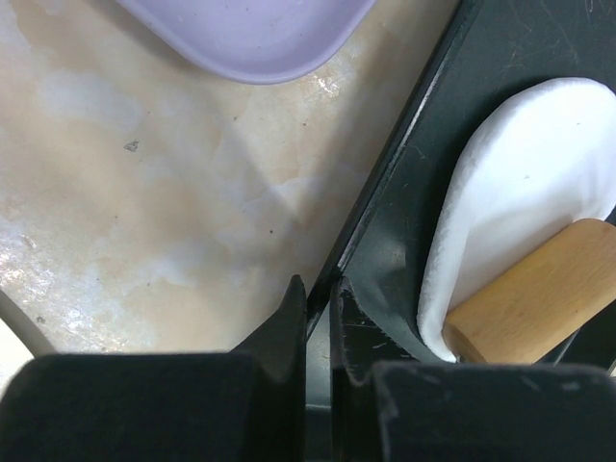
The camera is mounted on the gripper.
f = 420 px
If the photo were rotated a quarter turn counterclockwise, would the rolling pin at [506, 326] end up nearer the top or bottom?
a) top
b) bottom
a
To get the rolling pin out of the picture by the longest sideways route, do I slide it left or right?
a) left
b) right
a
